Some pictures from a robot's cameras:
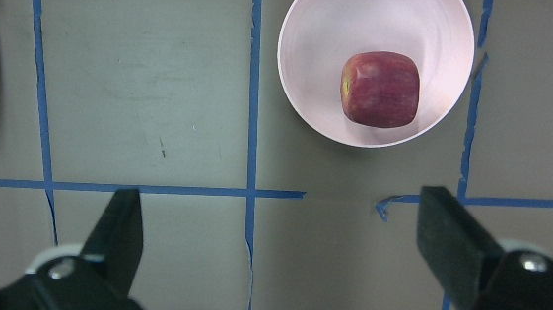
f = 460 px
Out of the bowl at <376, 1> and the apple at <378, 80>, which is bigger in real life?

The bowl.

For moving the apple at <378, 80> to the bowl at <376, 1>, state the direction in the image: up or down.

Up.

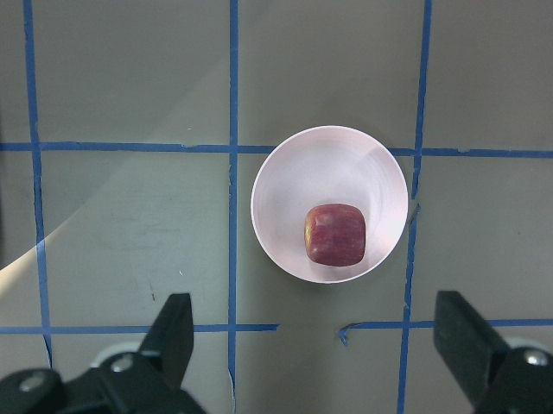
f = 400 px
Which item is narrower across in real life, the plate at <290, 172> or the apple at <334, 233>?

The apple.

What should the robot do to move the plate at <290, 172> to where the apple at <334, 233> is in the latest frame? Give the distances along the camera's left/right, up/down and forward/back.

4.9cm right, 7.3cm down and 5.8cm back.

